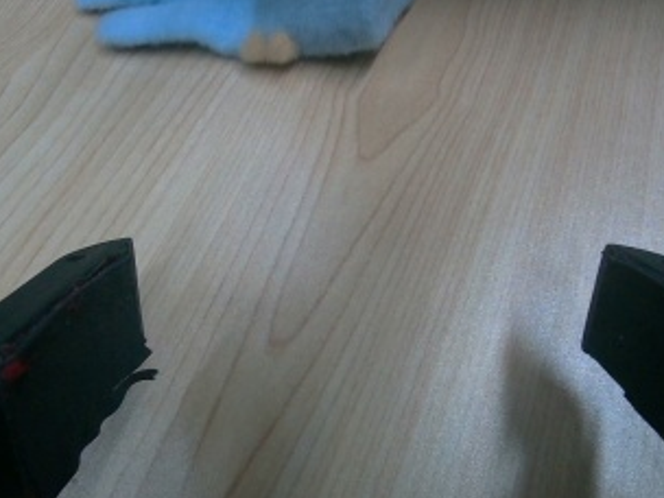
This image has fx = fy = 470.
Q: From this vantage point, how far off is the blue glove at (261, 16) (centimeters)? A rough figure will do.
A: 15 centimeters.
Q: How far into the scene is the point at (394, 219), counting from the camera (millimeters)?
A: Approximately 125 millimeters.
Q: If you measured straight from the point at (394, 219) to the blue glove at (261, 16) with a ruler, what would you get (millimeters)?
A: Just about 80 millimeters.
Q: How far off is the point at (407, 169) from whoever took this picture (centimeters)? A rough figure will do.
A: About 13 centimeters.
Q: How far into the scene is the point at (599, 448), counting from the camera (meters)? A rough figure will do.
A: 0.10 meters.
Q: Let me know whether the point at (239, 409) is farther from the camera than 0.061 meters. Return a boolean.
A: True
